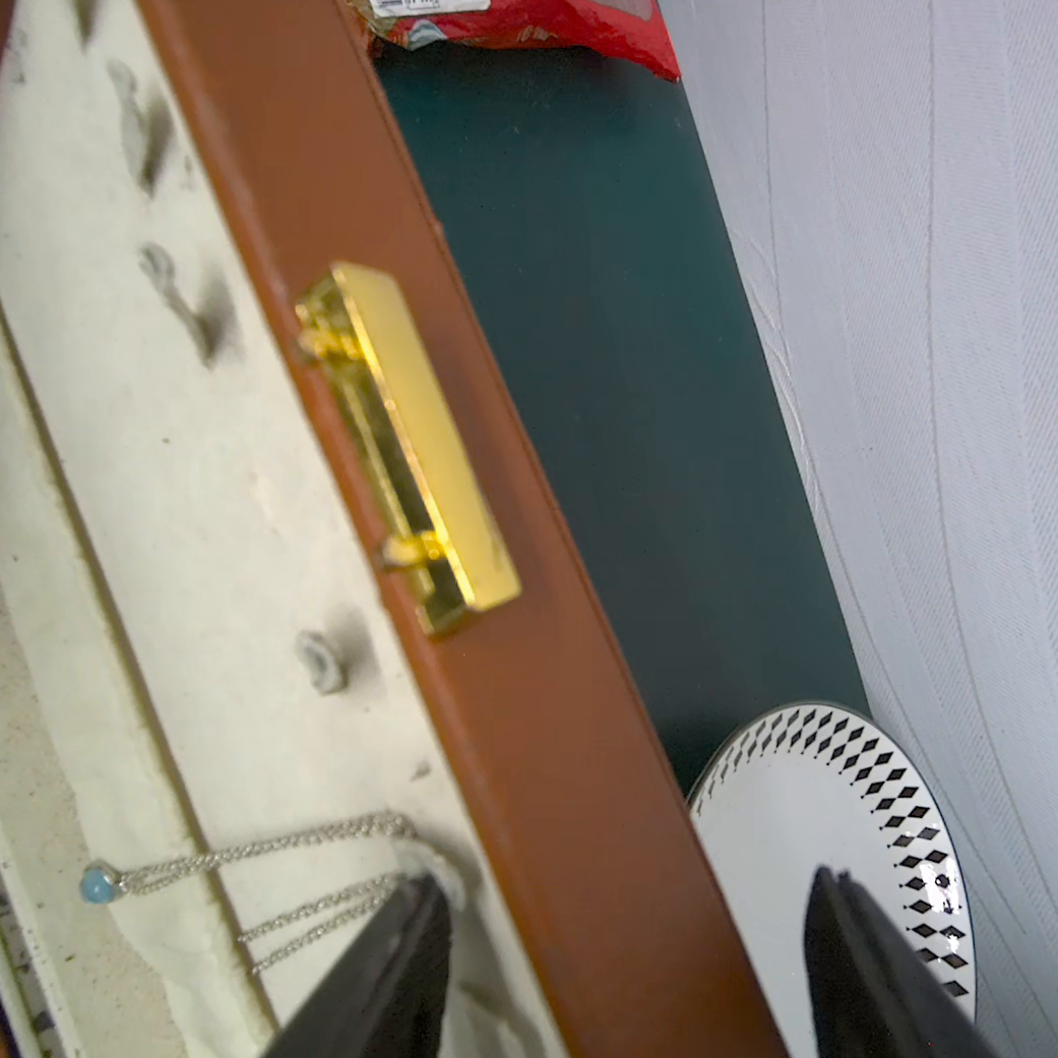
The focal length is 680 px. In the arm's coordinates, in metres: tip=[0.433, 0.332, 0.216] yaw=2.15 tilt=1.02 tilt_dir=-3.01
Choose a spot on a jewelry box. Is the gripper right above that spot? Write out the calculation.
Jewelry box: pixel (304, 149)
Going straight down, the gripper lands at: (619, 920)
Gap right in the image ≈ -0.061 m
Gap up in the image ≈ 0.072 m
Image right, in the arm's axes = (cos(yaw), sin(yaw)) = (cos(2.15), sin(2.15)) = (-0.547, 0.837)
Image up, in the arm's axes = (-sin(yaw), cos(yaw)) = (-0.837, -0.547)
Move = gap right × image right + gap up × image up = -0.061 × (-0.547, 0.837) + 0.072 × (-0.837, -0.547) = (-0.027, -0.090) m
Target = tip + move = (0.433, 0.332) + (-0.027, -0.090) = (0.406, 0.242) m
Distance to move = √((-0.027)² + (-0.090)²) = 0.094 m
Lined up (within 0.02 m)? 0.094 ≥ 0.02, so no
